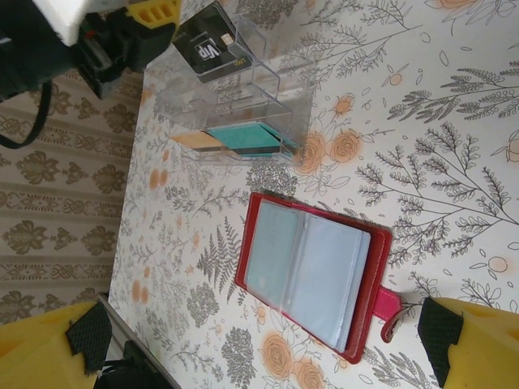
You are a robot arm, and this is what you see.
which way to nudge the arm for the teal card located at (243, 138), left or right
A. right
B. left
B.
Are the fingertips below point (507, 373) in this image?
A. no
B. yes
A.
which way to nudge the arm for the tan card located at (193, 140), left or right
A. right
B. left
B.
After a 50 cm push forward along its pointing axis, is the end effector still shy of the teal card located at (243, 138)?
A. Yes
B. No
B.
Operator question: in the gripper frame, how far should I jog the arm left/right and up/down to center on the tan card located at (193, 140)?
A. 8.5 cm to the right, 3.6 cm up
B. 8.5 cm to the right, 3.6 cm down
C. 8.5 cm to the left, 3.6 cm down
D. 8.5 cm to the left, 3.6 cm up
C.
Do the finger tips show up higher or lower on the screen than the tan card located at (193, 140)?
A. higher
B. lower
B.
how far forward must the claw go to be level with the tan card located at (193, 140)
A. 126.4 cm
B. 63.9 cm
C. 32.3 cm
C.
